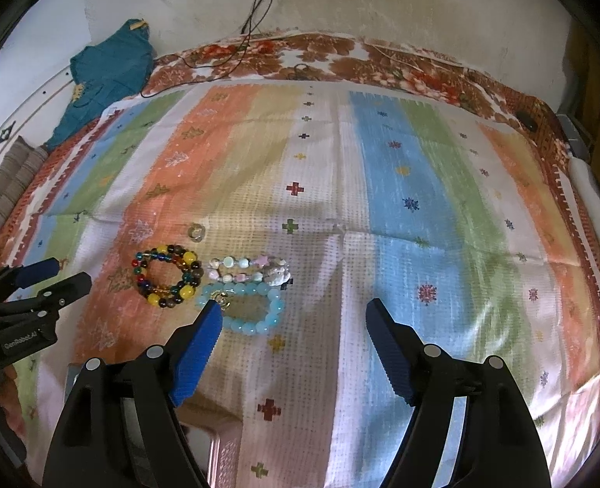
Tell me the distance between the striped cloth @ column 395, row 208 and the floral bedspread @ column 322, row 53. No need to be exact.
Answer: The straight-line distance between the striped cloth @ column 395, row 208 and the floral bedspread @ column 322, row 53 is 56 cm.
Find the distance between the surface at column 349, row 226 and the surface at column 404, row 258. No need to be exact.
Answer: The Euclidean distance from the surface at column 349, row 226 to the surface at column 404, row 258 measures 6 cm.
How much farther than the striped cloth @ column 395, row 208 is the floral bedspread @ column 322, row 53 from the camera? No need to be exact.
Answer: How much farther the floral bedspread @ column 322, row 53 is than the striped cloth @ column 395, row 208 from the camera: 26 cm.
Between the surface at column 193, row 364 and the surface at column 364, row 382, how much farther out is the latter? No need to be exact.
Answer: Seen from the camera, the surface at column 364, row 382 lies further off than the surface at column 193, row 364 by about 8 cm.
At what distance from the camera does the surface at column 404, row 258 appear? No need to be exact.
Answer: From the lens, the surface at column 404, row 258 is about 22 cm away.
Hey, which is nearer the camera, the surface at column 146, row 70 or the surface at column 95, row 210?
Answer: The surface at column 146, row 70 and the surface at column 95, row 210 differ in depth, and the closer of them is the surface at column 95, row 210.
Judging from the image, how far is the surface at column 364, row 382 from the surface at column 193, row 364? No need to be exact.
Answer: The 3D distance between the surface at column 364, row 382 and the surface at column 193, row 364 comes to 14 cm.
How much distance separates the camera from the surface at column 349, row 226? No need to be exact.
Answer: Measured from the camera, the surface at column 349, row 226 is 24 cm away.
